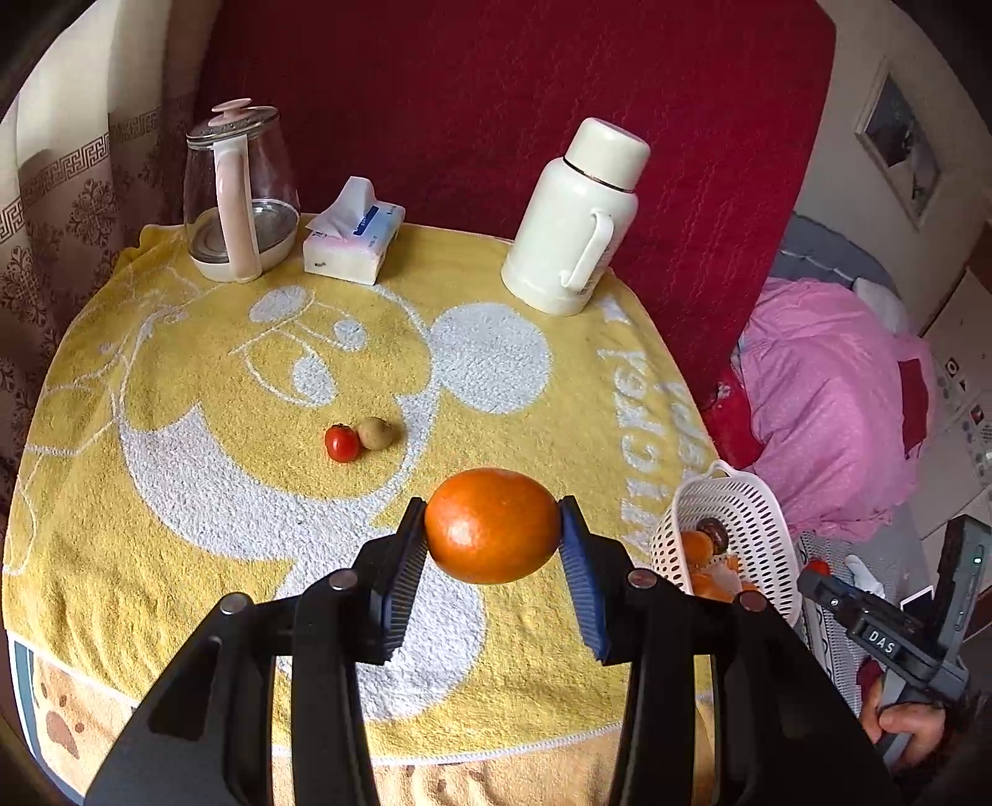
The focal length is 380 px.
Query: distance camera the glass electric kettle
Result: 0.254m.
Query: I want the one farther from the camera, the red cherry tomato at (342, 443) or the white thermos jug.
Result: The white thermos jug.
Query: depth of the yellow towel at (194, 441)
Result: 0.250m.
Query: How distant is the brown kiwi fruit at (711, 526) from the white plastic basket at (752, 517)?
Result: 0.063m.
